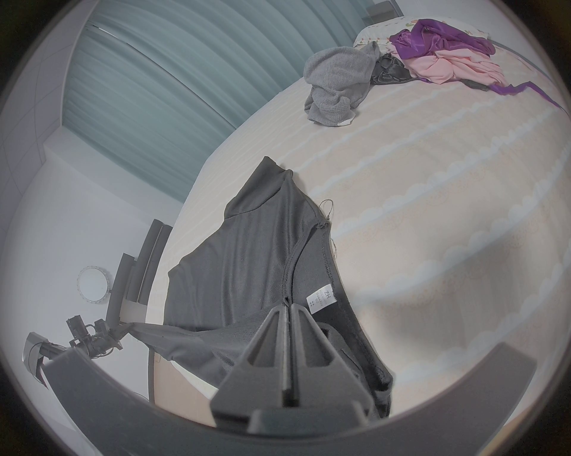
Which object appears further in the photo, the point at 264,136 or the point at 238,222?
the point at 264,136

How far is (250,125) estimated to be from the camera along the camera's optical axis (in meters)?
0.80

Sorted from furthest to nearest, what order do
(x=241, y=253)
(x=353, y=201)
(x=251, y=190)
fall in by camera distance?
(x=251, y=190) → (x=241, y=253) → (x=353, y=201)

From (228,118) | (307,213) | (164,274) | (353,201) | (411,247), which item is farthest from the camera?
(228,118)

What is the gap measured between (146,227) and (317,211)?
2.54 metres

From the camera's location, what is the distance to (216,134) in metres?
1.39

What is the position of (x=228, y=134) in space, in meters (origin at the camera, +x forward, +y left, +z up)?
(1.401, 0.595, 0.976)

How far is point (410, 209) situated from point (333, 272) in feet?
0.34

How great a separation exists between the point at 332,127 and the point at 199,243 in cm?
46.1

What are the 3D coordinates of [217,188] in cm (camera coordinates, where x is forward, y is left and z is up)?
(54.6, 25.5, 14.8)

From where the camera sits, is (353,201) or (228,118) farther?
(228,118)

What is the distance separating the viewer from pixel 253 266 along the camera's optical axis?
0.23 m

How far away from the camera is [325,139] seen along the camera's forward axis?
0.878 ft

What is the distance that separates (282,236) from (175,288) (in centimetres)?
43.4

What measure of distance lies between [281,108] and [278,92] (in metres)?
0.82

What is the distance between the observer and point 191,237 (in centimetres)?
51.0

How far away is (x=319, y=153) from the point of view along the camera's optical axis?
0.26 m

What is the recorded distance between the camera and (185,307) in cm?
31.8

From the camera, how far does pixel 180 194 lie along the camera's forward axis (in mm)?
2114

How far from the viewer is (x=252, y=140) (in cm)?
57.4

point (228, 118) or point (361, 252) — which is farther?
point (228, 118)

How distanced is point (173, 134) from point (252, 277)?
196.0 centimetres

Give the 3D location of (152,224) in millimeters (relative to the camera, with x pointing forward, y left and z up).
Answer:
(1797, 1911, 44)
